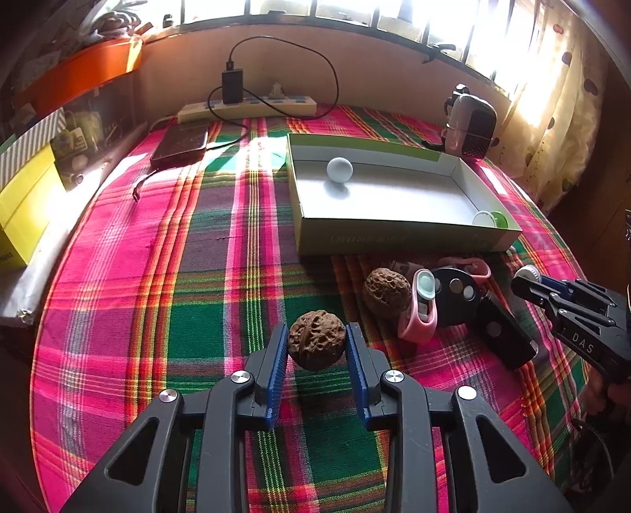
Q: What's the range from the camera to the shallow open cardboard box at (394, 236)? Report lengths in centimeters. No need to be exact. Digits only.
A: 17
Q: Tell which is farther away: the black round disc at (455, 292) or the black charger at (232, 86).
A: black charger
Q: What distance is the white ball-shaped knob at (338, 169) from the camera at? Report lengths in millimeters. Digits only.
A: 227
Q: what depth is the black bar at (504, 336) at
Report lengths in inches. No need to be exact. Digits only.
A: 5
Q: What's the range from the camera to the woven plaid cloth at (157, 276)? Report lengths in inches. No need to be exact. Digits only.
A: 6
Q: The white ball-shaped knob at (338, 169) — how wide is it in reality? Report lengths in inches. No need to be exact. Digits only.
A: 1
